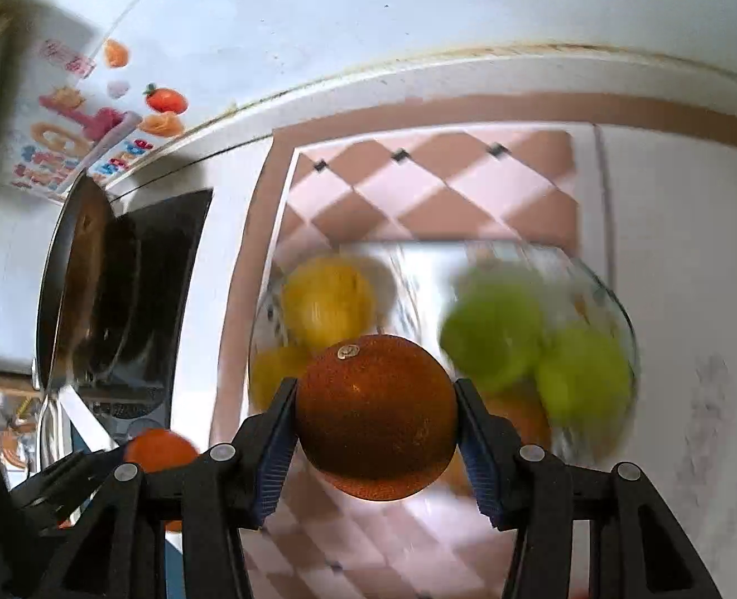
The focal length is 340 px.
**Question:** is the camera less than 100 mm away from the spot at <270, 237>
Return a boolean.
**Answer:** False

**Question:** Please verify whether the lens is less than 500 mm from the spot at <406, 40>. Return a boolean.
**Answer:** True

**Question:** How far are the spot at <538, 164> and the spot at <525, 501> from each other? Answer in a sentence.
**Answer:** From the spot at <538, 164> to the spot at <525, 501> it is 230 mm.

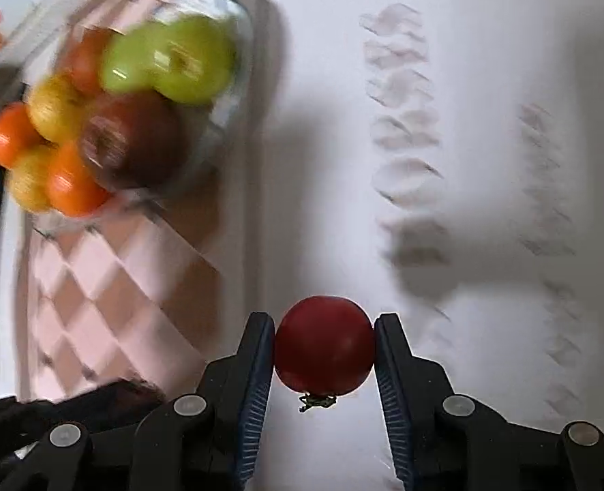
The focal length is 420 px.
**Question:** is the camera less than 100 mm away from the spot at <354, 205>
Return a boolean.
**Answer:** False

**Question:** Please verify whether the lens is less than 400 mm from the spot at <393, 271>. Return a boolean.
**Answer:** True

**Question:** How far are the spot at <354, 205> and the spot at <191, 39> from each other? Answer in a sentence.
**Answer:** From the spot at <354, 205> to the spot at <191, 39> it is 120 mm.

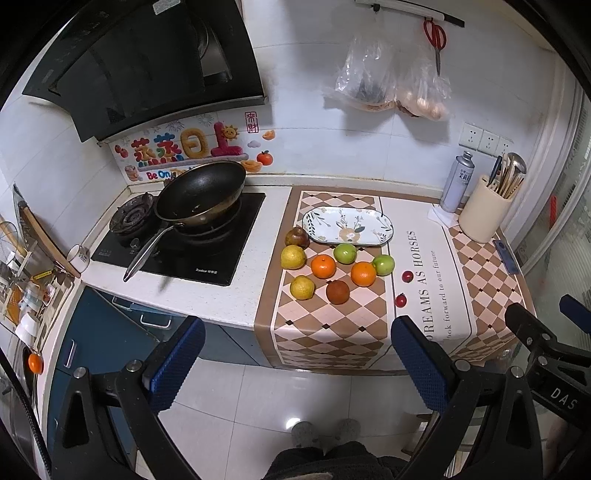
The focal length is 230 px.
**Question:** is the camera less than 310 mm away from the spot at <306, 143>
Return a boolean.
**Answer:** False

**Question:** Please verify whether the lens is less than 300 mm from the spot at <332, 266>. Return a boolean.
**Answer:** False

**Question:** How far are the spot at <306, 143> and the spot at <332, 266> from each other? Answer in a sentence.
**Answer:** From the spot at <306, 143> to the spot at <332, 266> it is 438 mm.

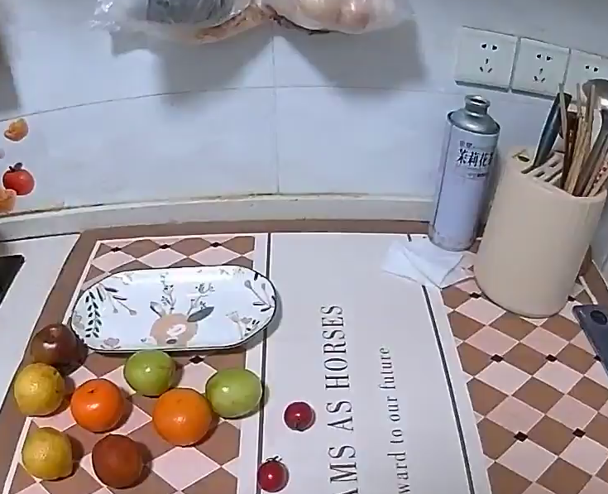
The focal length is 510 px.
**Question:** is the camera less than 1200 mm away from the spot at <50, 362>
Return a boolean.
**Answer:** True

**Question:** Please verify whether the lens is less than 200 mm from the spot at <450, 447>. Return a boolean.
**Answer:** False

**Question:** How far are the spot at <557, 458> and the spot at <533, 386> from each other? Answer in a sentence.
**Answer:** From the spot at <557, 458> to the spot at <533, 386> it is 106 mm.

